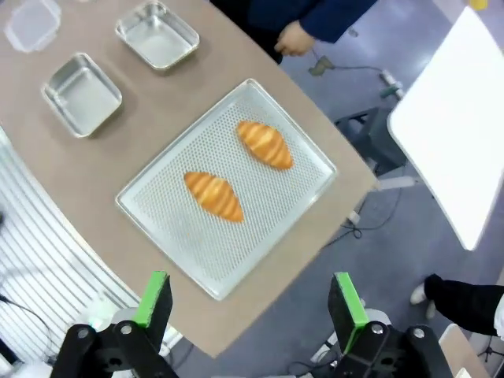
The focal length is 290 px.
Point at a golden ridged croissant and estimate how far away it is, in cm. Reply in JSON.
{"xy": [213, 192], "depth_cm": 54.6}
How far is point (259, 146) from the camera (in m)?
0.582
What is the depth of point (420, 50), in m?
1.968
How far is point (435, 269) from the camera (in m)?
1.870
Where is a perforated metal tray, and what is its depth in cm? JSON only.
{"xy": [216, 251], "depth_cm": 58.6}
